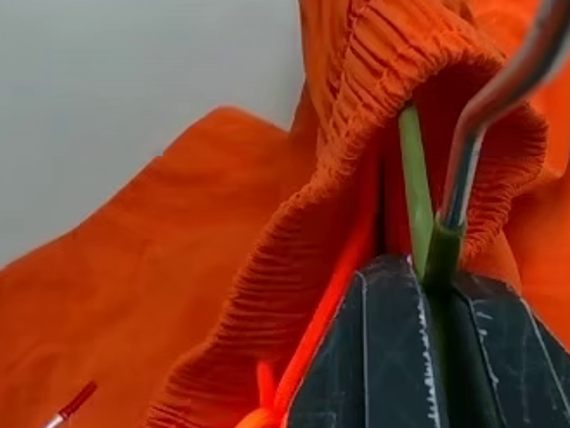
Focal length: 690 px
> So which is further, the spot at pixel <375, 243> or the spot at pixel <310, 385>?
the spot at pixel <375, 243>
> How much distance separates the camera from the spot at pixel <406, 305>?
around 7.4 cm
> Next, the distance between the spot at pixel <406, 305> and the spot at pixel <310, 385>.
around 1.4 cm
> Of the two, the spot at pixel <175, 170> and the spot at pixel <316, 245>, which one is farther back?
the spot at pixel <175, 170>
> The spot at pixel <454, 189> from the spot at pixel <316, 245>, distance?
around 4.1 cm
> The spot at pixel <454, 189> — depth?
around 8.2 cm
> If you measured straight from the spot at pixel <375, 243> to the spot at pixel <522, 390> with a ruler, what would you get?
around 6.0 cm
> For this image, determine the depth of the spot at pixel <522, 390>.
around 6.3 cm
